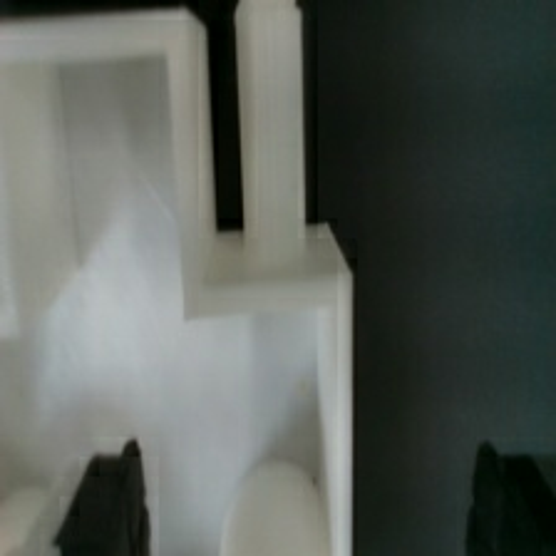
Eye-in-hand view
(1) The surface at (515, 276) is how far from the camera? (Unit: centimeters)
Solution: approx. 11.2cm
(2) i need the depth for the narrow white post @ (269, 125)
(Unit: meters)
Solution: approx. 0.085m
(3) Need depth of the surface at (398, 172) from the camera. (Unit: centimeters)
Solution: approx. 10.5cm
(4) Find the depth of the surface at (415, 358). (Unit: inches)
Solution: approx. 4.5in
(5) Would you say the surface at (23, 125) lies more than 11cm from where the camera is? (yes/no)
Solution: no
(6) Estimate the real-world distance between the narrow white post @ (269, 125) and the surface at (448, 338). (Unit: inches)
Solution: approx. 2.6in
